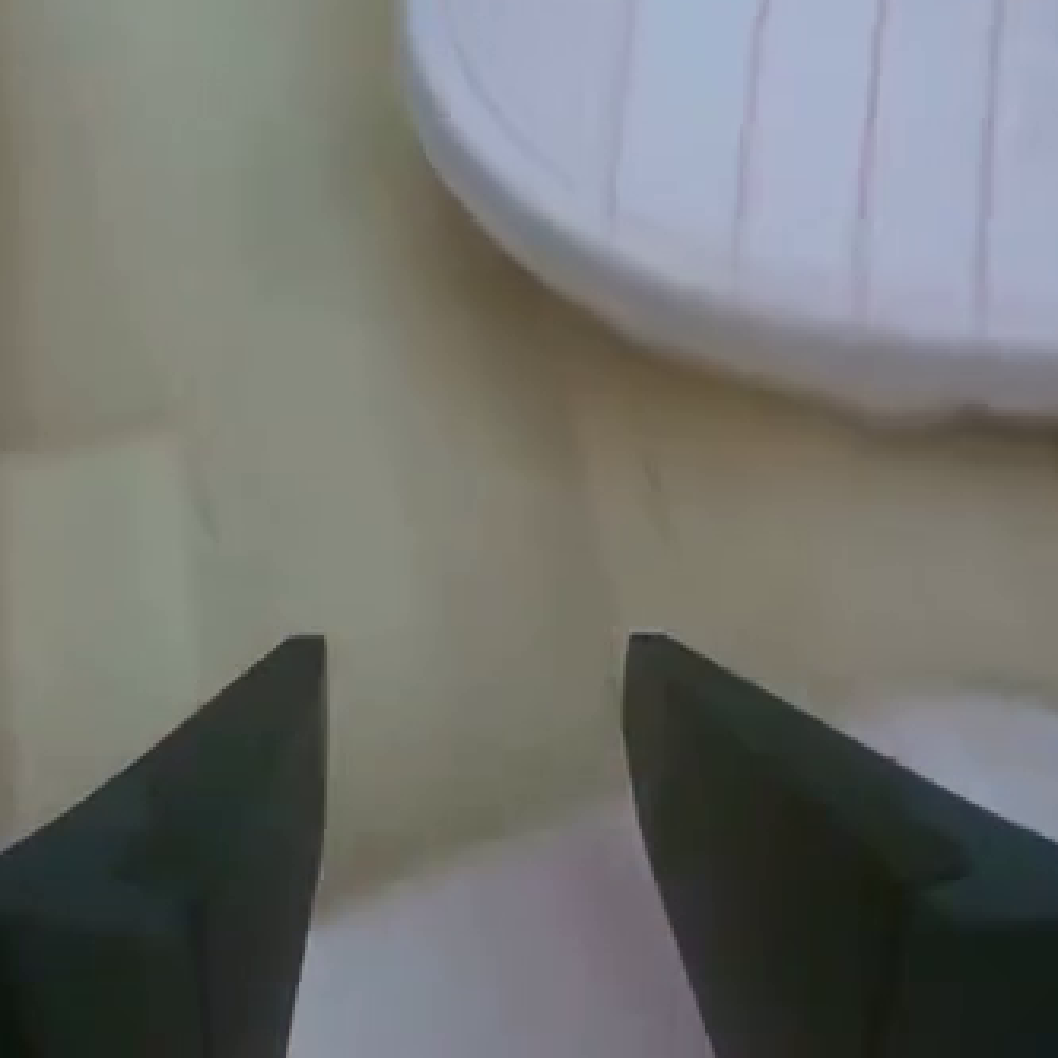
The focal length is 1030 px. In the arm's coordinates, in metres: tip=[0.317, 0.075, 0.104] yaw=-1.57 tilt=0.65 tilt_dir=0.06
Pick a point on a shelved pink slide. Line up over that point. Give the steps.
Shelved pink slide: at (942, 179)
Where the gripper would land: (467, 733)
Error right in the picture ≈ 0.086 m
Error up in the picture ≈ 0.095 m
Picture right, in the arm's axes = (cos(yaw), sin(yaw)) = (cos(-1.57), sin(-1.57)) = (0.001, -1.000)
Picture up, in the arm's axes = (-sin(yaw), cos(yaw)) = (1.000, 0.001)
Move = error right × picture right + error up × picture up = 0.086 × (0.001, -1.000) + 0.095 × (1.000, 0.001) = (0.095, -0.086) m
Goal = tip + move = (0.317, 0.075) + (0.095, -0.086) = (0.412, -0.011) m
Distance to move = √(0.095² + (-0.086)²) = 0.128 m
Lined up before moving (within 0.02 m)? 0.128 ≥ 0.02, so no
